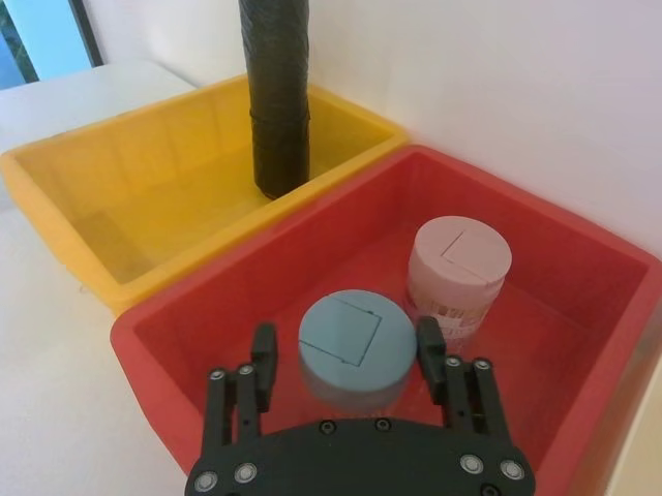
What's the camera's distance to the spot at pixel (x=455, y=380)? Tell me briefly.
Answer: Estimated at 0.144 metres.
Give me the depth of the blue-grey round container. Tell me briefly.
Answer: It's 0.163 metres away.
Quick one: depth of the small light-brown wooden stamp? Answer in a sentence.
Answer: I'd need a view that shows the small light-brown wooden stamp, and this one doesn't.
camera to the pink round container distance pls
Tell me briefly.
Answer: About 0.198 metres from the camera.
